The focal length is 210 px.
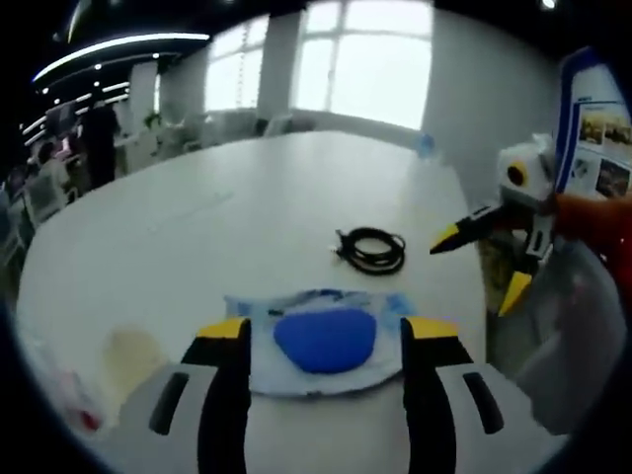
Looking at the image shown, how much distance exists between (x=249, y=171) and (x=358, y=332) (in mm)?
585

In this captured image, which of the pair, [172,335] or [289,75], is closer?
[172,335]

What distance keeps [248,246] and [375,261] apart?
0.656 ft

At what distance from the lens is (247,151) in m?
0.854

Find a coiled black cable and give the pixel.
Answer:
[373,249]

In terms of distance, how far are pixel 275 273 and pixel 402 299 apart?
0.170 m

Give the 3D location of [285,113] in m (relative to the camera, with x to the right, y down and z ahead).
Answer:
(-0.544, -1.672, 2.579)

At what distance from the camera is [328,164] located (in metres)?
0.772

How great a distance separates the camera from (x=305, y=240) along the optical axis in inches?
13.71

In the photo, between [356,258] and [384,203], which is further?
[384,203]

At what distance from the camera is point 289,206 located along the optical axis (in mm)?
442

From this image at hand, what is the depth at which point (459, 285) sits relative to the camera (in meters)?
0.287

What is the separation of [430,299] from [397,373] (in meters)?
0.129

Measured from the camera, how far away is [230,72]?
265.9 cm

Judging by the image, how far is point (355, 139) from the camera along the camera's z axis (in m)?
1.540

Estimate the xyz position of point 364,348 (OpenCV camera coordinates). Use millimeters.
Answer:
(41, 117, 186)

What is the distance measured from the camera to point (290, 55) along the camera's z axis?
6.907 feet

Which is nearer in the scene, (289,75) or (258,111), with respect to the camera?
(289,75)
